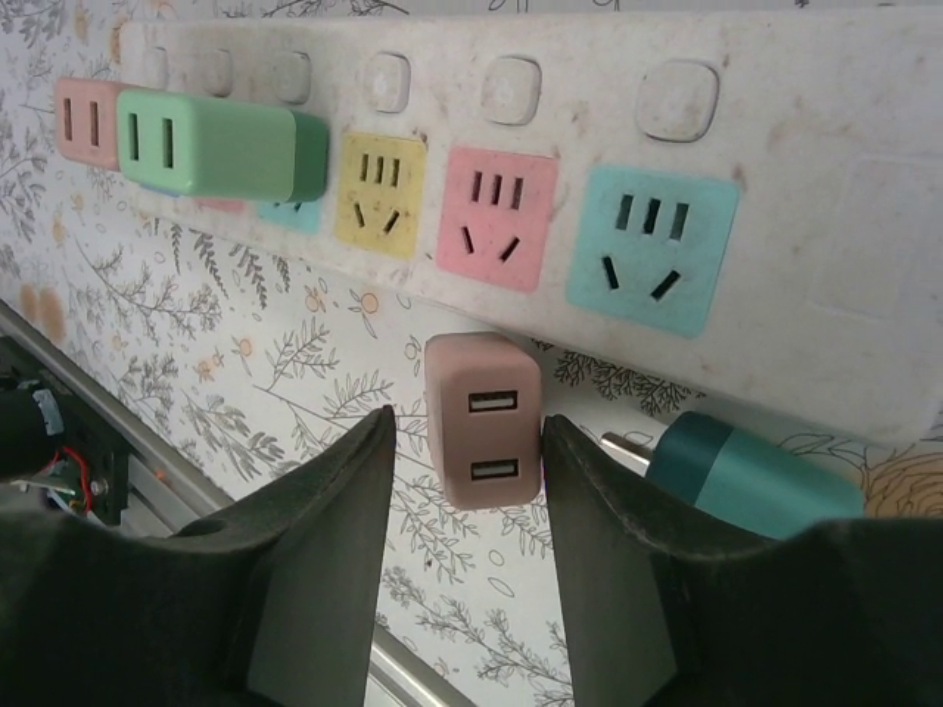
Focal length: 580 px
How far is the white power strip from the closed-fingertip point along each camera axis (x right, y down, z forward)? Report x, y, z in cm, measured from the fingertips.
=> (2.9, -5.0, -1.2)
